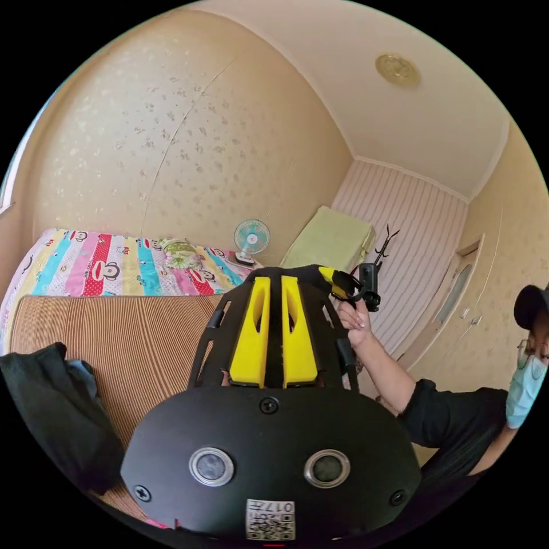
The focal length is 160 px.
Input: Is pixel <297, 249> farther from the camera than pixel <182, 383>, or is it the other way around?
Output: pixel <297, 249>
Input: depth of the woven mat at <143, 337>
Give it in feet.
Output: 1.4
Input: Check: pixel <172, 229> nearer than 2 feet to camera?
Output: no
